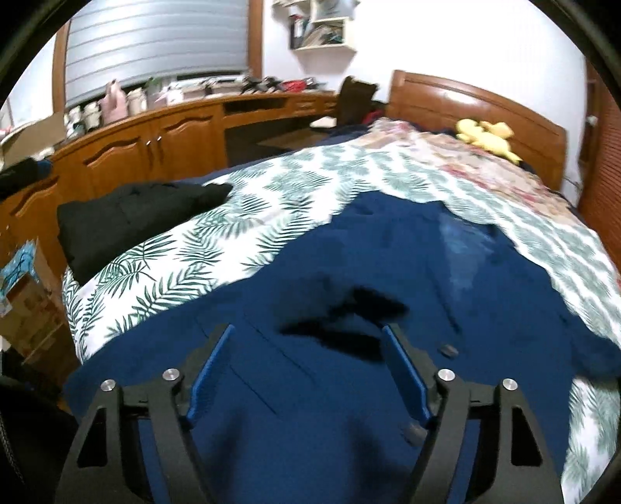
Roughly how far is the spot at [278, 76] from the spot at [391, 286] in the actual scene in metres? 2.01 meters.
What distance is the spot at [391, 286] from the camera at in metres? 0.31 meters.
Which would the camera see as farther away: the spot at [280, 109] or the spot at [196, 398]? The spot at [280, 109].
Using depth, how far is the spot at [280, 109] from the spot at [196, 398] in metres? 1.55 meters.
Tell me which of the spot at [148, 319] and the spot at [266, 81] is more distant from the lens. The spot at [266, 81].
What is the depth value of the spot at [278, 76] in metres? 1.51 meters.
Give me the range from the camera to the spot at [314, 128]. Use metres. 1.42 meters.
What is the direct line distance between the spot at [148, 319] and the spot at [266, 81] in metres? 1.71 meters.
